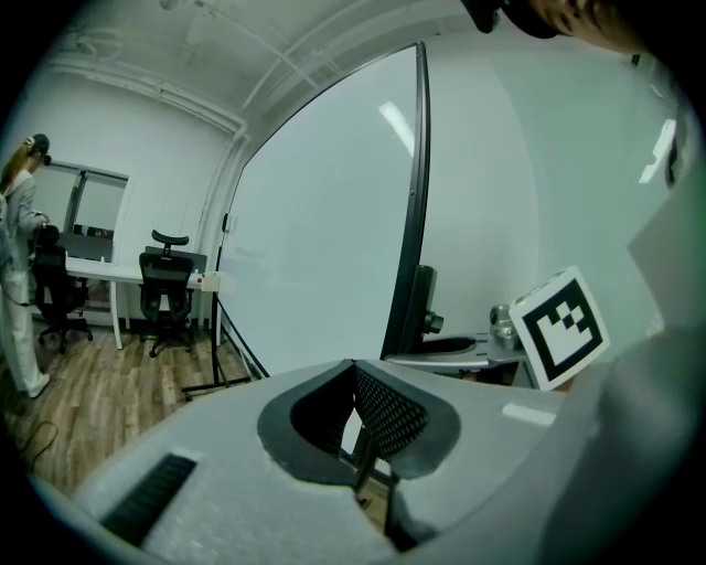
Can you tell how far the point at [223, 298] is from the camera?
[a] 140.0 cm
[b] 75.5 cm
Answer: b
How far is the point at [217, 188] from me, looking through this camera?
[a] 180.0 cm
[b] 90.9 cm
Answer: a
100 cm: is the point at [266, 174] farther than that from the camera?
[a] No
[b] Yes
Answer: a
